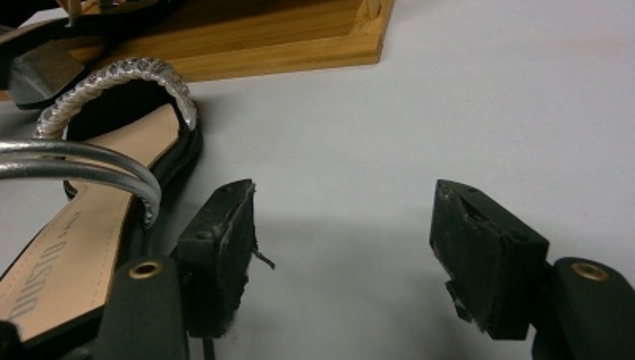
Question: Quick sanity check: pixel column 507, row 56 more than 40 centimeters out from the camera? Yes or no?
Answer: No

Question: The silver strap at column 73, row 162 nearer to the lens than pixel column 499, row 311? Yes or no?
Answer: No

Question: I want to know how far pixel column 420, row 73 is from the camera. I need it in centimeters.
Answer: 18.8 centimeters

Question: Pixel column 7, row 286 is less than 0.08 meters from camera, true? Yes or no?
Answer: No

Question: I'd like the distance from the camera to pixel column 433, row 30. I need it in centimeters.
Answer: 21.0 centimeters

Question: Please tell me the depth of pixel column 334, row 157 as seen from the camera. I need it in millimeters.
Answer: 168 millimeters

